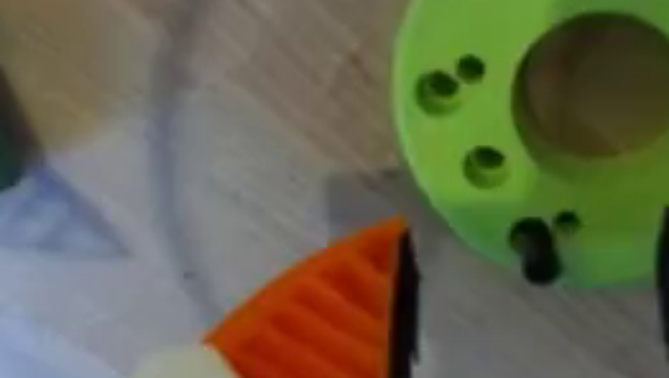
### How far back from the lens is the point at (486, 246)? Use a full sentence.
The depth of the point at (486, 246) is 212mm.

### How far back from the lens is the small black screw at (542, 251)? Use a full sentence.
The depth of the small black screw at (542, 251) is 203mm.

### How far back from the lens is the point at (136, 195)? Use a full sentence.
The depth of the point at (136, 195) is 250mm.

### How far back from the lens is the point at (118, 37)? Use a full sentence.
The depth of the point at (118, 37) is 236mm.

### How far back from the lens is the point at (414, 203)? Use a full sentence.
The depth of the point at (414, 203) is 233mm.

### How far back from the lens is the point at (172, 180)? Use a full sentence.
The depth of the point at (172, 180) is 246mm.

